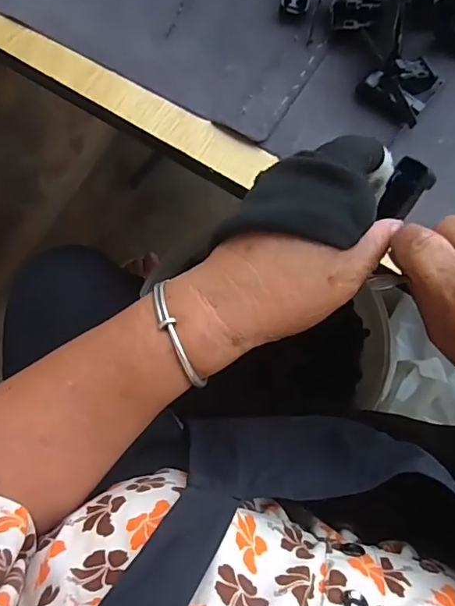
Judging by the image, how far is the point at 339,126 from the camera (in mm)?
363

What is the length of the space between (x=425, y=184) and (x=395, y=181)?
1.7 centimetres

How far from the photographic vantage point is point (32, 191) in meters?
0.752

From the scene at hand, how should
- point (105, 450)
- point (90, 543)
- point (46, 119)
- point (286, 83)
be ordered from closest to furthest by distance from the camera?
point (90, 543)
point (105, 450)
point (286, 83)
point (46, 119)

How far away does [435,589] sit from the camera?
0.250 m

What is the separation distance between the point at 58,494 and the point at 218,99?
11.42 inches

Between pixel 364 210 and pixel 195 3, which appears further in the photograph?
pixel 195 3

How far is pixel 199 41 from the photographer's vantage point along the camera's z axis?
37.7 centimetres

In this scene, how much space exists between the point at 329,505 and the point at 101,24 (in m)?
0.409

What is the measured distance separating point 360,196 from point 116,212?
0.705 metres

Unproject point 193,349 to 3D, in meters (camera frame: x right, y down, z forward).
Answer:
(-0.017, 0.022, 0.236)

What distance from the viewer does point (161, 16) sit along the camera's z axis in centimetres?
38.4

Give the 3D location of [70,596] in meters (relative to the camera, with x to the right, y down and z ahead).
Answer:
(-0.061, 0.114, 0.185)

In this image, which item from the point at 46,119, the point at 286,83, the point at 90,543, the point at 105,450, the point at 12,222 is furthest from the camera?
the point at 12,222

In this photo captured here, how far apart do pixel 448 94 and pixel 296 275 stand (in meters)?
0.240

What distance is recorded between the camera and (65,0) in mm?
390

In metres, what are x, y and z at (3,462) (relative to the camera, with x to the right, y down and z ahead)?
(-0.112, 0.080, 0.239)

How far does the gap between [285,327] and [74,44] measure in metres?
0.296

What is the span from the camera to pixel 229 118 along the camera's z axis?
35.9 centimetres

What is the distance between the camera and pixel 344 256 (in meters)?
0.244

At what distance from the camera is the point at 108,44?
38.0 centimetres

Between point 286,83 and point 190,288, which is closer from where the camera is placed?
point 190,288

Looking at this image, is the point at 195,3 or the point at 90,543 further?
the point at 195,3
